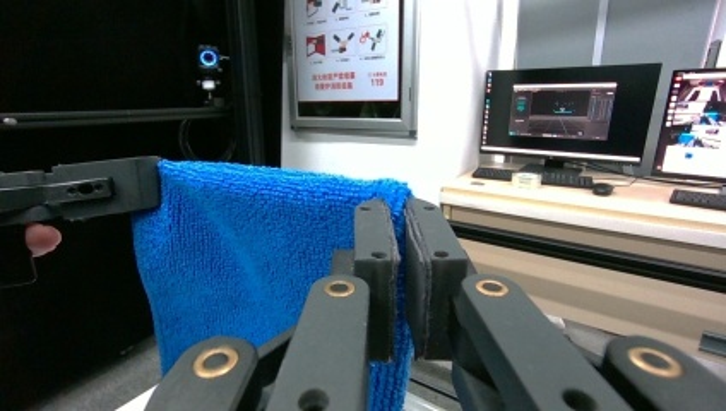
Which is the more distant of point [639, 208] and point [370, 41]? Point [370, 41].
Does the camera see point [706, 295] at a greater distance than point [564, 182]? No.
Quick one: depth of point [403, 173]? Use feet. 4.7ft.
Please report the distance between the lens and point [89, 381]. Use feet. 4.6ft.
